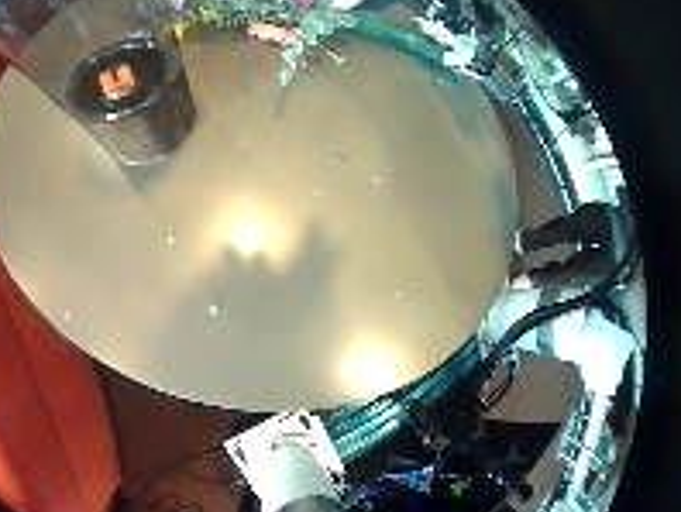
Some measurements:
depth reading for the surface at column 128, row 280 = 20 cm
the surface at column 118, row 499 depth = 51 cm
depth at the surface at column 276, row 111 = 30 cm
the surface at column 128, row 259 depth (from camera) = 21 cm
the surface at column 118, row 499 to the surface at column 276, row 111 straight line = 152 cm
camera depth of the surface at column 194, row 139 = 26 cm
